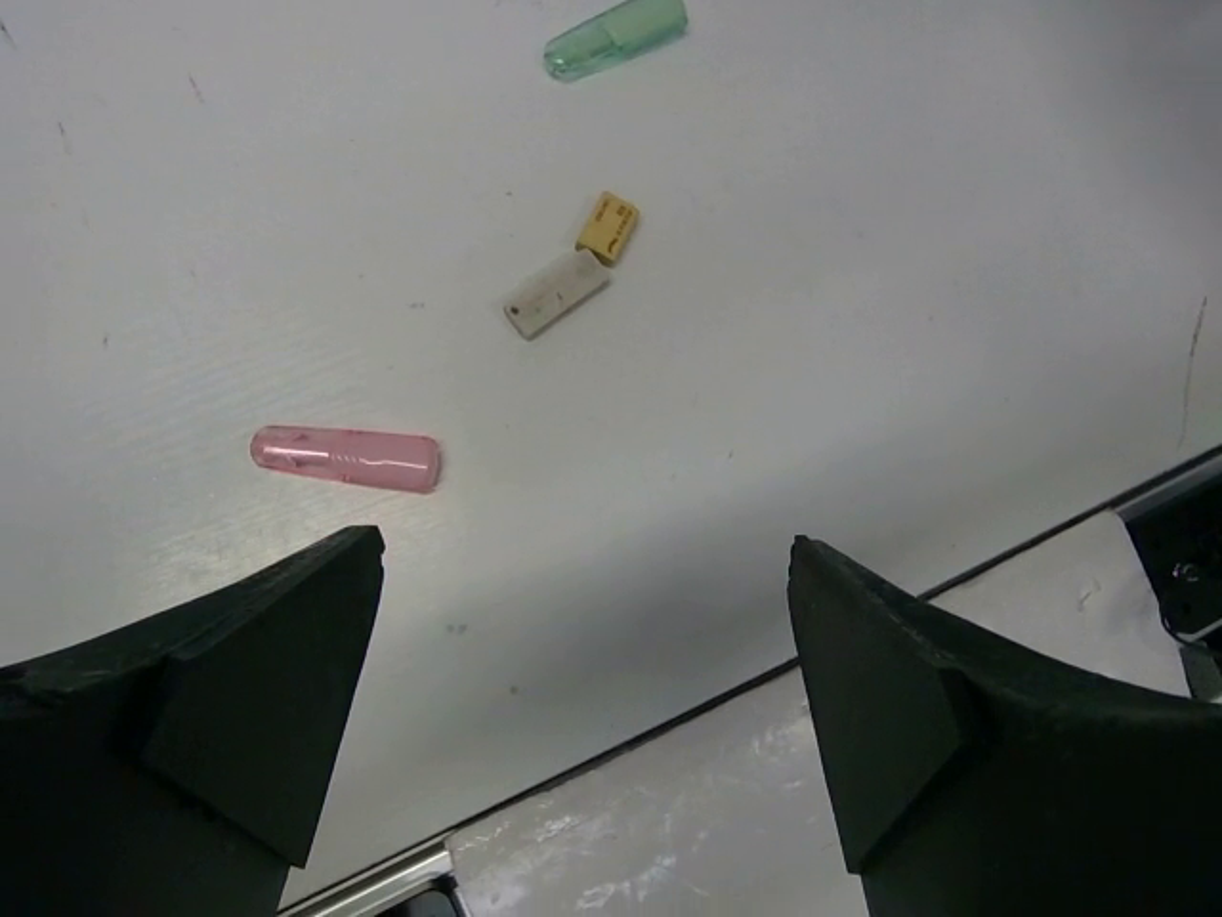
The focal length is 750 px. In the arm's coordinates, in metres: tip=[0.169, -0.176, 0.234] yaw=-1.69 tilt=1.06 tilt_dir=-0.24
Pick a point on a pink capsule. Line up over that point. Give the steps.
Pink capsule: at (350, 457)
Where the gripper would land: (502, 572)
Error right in the picture: about -0.074 m
Error up in the picture: about 0.053 m
Picture right, in the arm's axes = (cos(yaw), sin(yaw)) = (cos(-1.69), sin(-1.69)) = (-0.119, -0.993)
Picture up, in the arm's axes = (-sin(yaw), cos(yaw)) = (0.993, -0.119)
Move = error right * picture right + error up * picture up = -0.074 * (-0.119, -0.993) + 0.053 * (0.993, -0.119) = (0.061, 0.067) m
Goal = tip + move = (0.169, -0.176) + (0.061, 0.067) = (0.230, -0.109) m
Distance to move = sqrt(0.061^2 + 0.067^2) = 0.091 m
Lined up before the move (within 0.02 m)? 0.091 >= 0.02, so no
